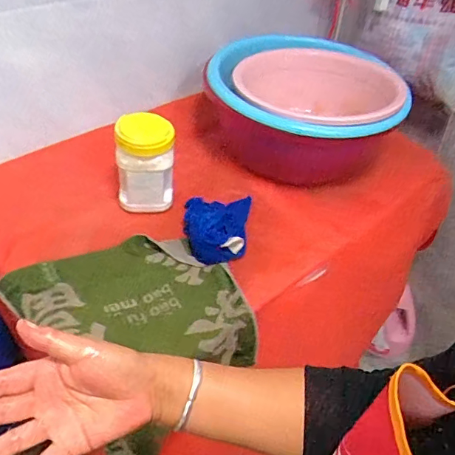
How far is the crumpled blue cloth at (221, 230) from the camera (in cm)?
75.1
